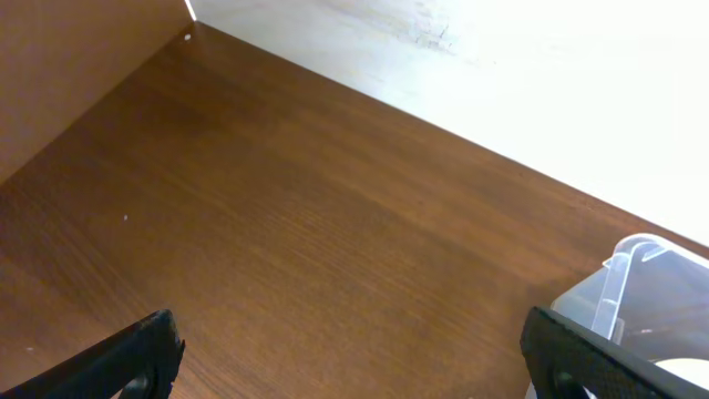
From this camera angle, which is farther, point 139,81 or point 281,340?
point 139,81

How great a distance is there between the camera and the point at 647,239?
0.286 metres

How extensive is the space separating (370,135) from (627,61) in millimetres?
289

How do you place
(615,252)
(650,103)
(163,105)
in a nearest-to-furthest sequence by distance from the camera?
(615,252) → (650,103) → (163,105)

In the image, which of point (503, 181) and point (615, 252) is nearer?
point (615, 252)

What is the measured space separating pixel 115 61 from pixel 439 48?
0.458 m

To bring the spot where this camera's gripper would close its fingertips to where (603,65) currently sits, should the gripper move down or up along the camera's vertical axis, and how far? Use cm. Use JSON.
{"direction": "up", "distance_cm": 16.0}

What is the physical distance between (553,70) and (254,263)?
0.379 meters

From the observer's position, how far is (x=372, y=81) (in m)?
0.506

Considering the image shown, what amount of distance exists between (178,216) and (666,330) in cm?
55.4

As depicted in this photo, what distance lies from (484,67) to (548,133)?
4.41 inches

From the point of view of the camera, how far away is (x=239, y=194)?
0.453 meters

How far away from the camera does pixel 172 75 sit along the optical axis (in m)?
0.544

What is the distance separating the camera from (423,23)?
395 mm

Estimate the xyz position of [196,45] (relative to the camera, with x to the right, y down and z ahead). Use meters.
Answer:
(-0.256, -0.249, 0.576)

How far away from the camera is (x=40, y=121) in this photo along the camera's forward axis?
1.520 ft

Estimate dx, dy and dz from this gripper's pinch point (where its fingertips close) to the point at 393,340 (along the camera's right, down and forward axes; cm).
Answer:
(4.1, 11.4, 28.2)

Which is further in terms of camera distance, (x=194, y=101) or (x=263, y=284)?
(x=194, y=101)

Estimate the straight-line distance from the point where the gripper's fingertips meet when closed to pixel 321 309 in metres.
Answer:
0.309

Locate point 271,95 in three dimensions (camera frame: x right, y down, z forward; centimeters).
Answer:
(-12.3, -15.4, 52.9)

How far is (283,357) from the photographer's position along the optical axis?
0.368 metres

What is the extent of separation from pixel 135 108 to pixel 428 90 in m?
0.414

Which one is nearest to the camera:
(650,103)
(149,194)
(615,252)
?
(615,252)

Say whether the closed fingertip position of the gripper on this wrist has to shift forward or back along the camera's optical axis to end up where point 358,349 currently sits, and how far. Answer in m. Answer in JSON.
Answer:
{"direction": "forward", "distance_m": 0.277}

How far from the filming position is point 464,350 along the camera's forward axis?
374 mm

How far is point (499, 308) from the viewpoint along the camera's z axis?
394mm

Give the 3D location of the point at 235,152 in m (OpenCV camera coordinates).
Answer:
(-0.161, -0.064, 0.482)
